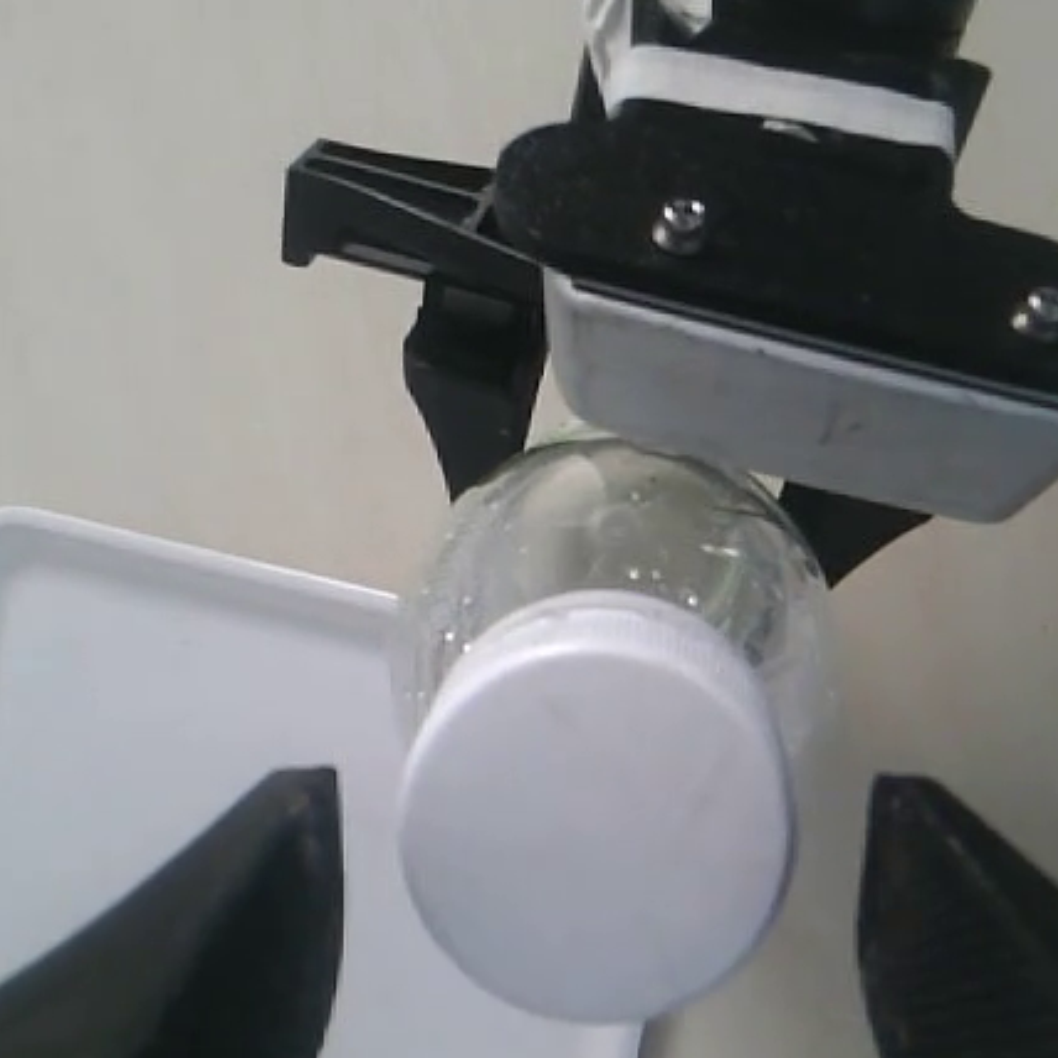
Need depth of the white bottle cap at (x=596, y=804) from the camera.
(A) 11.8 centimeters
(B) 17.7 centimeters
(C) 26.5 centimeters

A

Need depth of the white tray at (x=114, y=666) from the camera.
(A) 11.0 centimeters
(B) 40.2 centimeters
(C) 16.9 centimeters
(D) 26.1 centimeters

B

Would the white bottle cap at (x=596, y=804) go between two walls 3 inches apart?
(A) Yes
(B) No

A

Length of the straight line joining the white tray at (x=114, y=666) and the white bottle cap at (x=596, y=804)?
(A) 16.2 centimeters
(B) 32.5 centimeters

B

